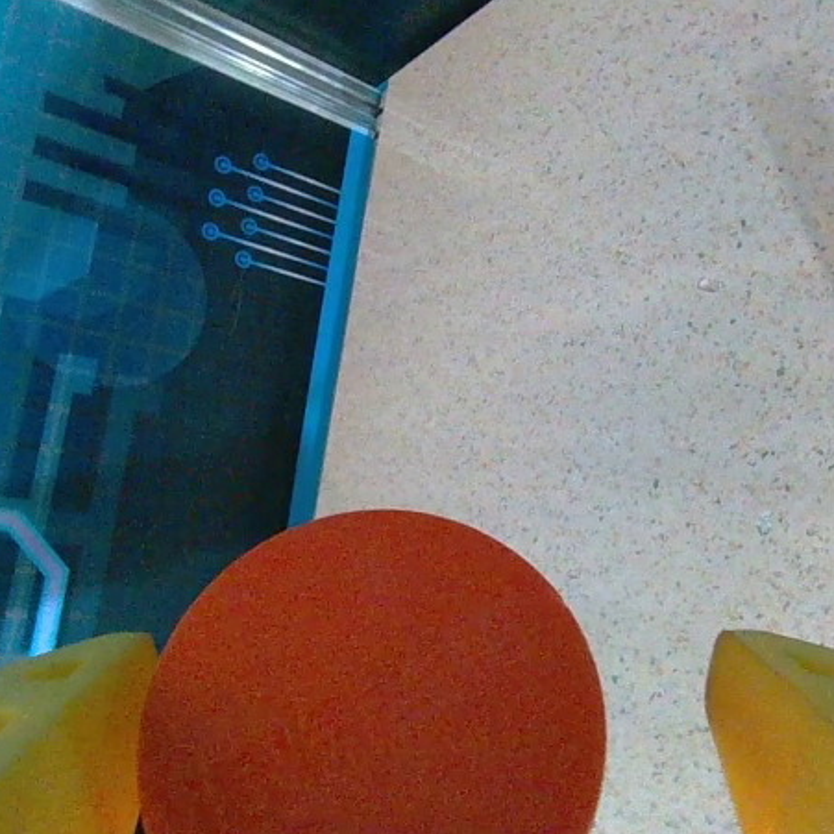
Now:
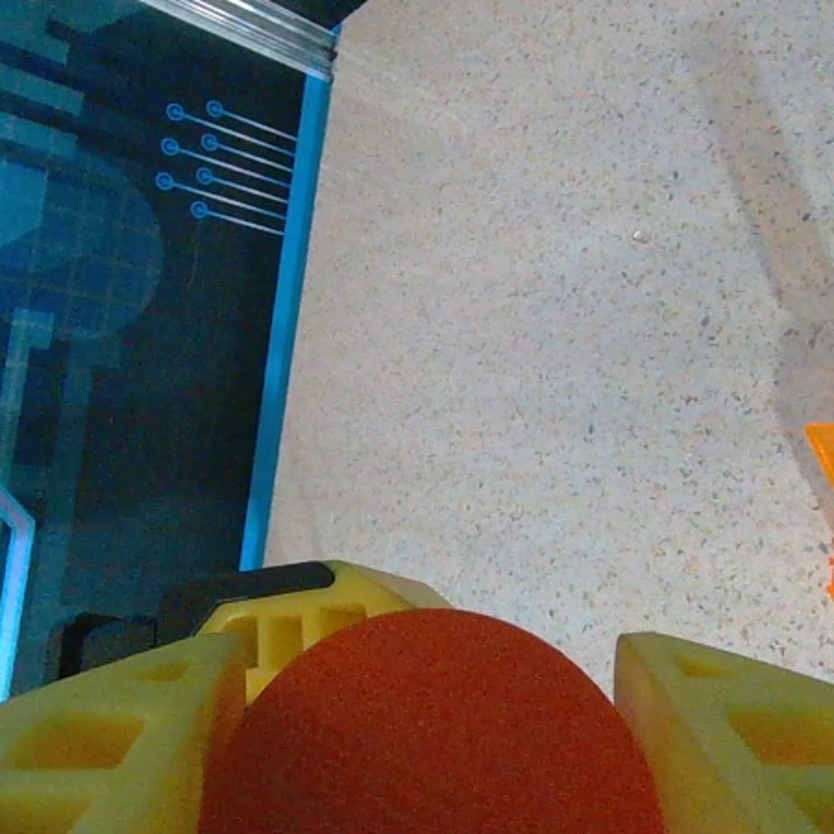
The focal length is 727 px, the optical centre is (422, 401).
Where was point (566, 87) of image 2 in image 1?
[623, 138]
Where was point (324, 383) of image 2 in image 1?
[366, 434]
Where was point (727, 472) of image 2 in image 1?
[811, 531]
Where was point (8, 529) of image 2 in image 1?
[41, 577]
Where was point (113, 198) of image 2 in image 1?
[160, 247]
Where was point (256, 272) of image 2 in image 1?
[297, 322]
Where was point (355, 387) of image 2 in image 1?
[399, 438]
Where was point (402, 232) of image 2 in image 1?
[449, 281]
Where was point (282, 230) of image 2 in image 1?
[323, 280]
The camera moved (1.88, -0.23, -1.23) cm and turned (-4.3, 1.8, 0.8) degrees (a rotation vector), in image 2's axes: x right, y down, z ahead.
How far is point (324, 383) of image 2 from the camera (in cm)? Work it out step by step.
Same point in image 1: (366, 434)
Lens distortion: small
With the camera's turn undone = (366, 434) rotated by (4.3, -1.8, -0.8) degrees = (343, 380)
Disparity in x = 343 - 324 = 19 px
Pixels from centre = 343 - 422 = -79 px
Depth = (focal length * move right - pixels from centre * move ahead) / disparity = (727 * 1.88 - (-79) * (-1.23)) / 19 = (1366.76 - 97.17) / 19 = 1269.59 / 19 = 66.8 cm
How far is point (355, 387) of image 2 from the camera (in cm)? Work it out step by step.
Same point in image 1: (399, 438)
Lens distortion: small
With the camera's turn undone = (399, 438) rotated by (4.3, -1.8, -0.8) degrees = (376, 384)
Disparity in x = 376 - 355 = 21 px
Pixels from centre = 376 - 422 = -46 px
Depth = (focal length * move right - pixels from centre * move ahead) / disparity = (727 * 1.88 - (-46) * (-1.23)) / 21 = (1366.76 - 56.58) / 21 = 1310.18 / 21 = 62.4 cm
